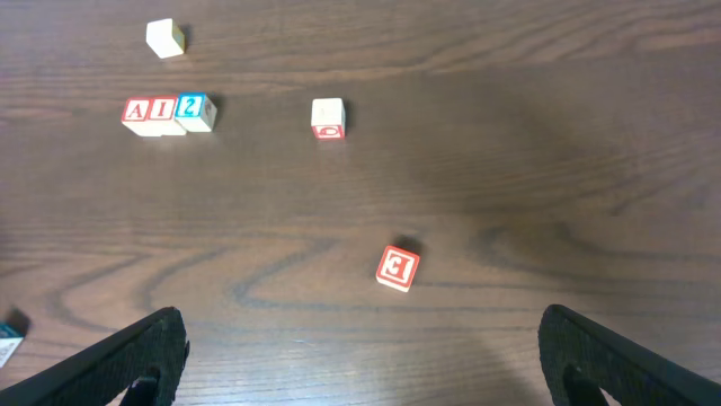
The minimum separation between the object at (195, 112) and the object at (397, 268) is 236 mm.
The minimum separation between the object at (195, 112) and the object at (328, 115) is 115 mm.
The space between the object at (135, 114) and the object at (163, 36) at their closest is 79 mm.
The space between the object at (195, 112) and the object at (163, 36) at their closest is 90 mm.
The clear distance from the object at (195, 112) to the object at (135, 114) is 32 mm.
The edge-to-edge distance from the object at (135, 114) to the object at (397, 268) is 285 mm.
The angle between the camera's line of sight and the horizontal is 71°.
